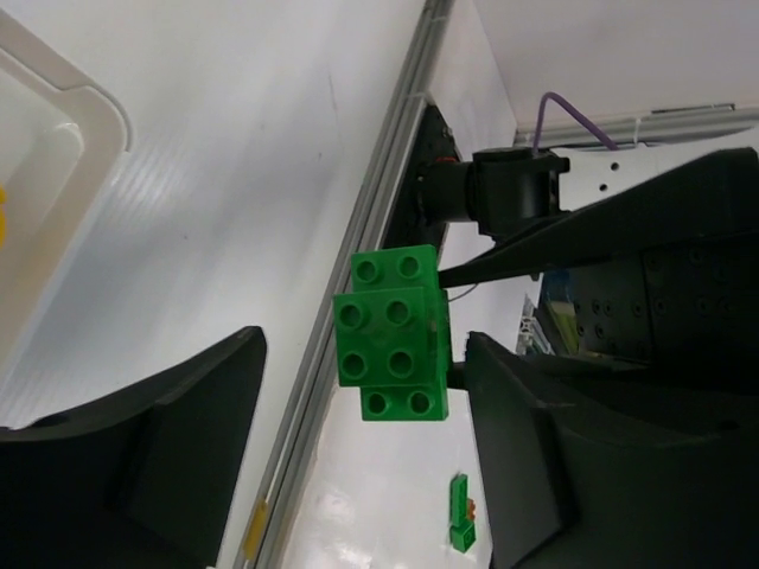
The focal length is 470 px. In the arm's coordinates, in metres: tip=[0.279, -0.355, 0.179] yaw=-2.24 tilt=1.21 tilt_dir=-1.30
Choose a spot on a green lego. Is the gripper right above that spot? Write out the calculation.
Green lego: at (391, 323)
Where the gripper would land: (331, 338)
Error right in the image ≈ 0.008 m
Error up in the image ≈ 0.005 m
Image right, in the arm's axes = (cos(yaw), sin(yaw)) = (cos(-2.24), sin(-2.24)) = (-0.620, -0.784)
Image up, in the arm's axes = (-sin(yaw), cos(yaw)) = (0.784, -0.620)
Move = error right · image right + error up · image up = 0.008 · (-0.620, -0.784) + 0.005 · (0.784, -0.620) = (-0.001, -0.009) m
Goal = tip + move = (0.279, -0.355) + (-0.001, -0.009) = (0.278, -0.364) m
Distance to move = √((-0.001)² + (-0.009)²) = 0.009 m
Lined up (within 0.02 m)? 0.009 < 0.02, so yes
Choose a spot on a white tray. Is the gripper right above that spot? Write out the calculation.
White tray: at (64, 133)
Where the gripper would land: (331, 338)
Error right in the image ≈ -0.021 m
Error up in the image ≈ 0.086 m
Image right, in the arm's axes = (cos(yaw), sin(yaw)) = (cos(-2.24), sin(-2.24)) = (-0.620, -0.784)
Image up, in the arm's axes = (-sin(yaw), cos(yaw)) = (0.784, -0.620)
Move = error right · image right + error up · image up = -0.021 · (-0.620, -0.784) + 0.086 · (0.784, -0.620) = (0.080, -0.037) m
Goal = tip + move = (0.279, -0.355) + (0.080, -0.037) = (0.359, -0.392) m
Distance to move = √(0.080² + (-0.037)²) = 0.088 m
Lined up (within 0.02 m)? 0.088 ≥ 0.02, so no
